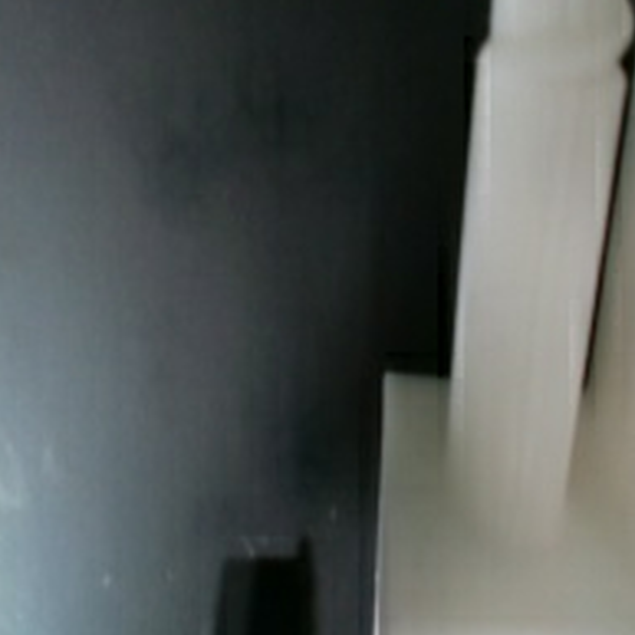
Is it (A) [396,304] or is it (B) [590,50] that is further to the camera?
(A) [396,304]

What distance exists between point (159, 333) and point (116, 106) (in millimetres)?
20

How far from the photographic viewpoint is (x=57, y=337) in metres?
0.086

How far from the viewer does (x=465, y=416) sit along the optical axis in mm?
63

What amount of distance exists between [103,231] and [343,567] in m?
0.051

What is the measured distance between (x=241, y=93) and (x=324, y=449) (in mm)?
35

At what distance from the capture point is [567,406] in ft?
0.191

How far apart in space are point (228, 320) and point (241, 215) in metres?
0.010

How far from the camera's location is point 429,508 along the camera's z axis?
6.5 centimetres

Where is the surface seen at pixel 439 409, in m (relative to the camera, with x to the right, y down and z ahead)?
(0.018, 0.008, 0.076)

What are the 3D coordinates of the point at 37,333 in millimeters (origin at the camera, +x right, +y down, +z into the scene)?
(-45, 1, 86)

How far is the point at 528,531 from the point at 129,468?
6.4 centimetres

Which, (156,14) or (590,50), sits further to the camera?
(156,14)

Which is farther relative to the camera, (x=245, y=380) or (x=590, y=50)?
(x=245, y=380)

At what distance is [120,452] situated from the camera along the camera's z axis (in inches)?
3.55

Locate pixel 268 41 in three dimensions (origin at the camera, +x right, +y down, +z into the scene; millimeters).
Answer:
(-7, -21, 71)

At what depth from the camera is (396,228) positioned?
76 mm

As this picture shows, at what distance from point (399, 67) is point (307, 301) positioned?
2.4 centimetres

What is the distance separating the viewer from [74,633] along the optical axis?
0.335 ft

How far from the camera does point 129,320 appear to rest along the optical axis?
84 millimetres

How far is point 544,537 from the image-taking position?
0.203ft
